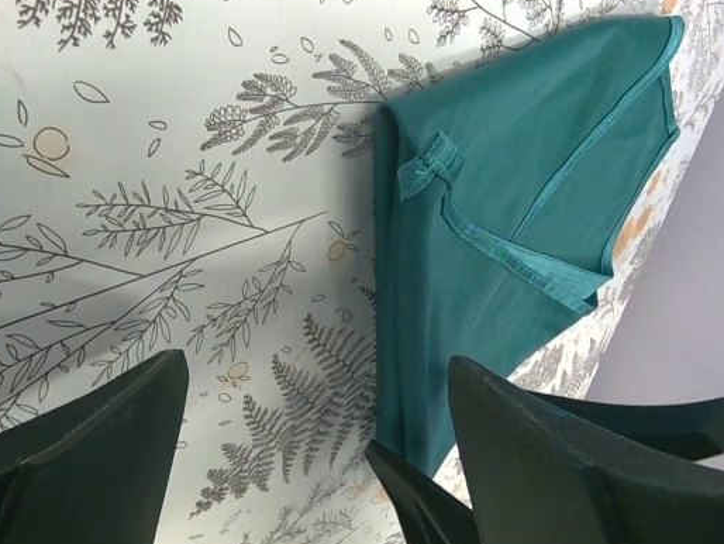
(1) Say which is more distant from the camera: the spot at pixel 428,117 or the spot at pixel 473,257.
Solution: spot at pixel 473,257
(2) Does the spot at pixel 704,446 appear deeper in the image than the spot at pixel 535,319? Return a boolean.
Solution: False
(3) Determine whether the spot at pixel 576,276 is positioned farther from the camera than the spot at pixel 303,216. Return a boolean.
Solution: True
